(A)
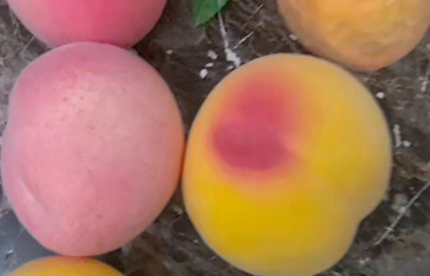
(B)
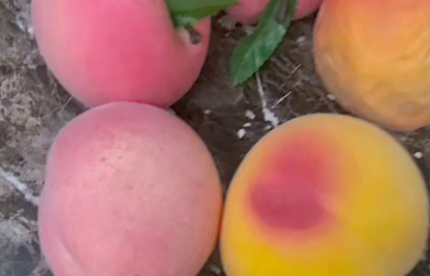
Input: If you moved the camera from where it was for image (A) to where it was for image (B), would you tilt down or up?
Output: up
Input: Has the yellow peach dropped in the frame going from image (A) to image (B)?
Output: yes
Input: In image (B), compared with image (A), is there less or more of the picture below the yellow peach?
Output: less
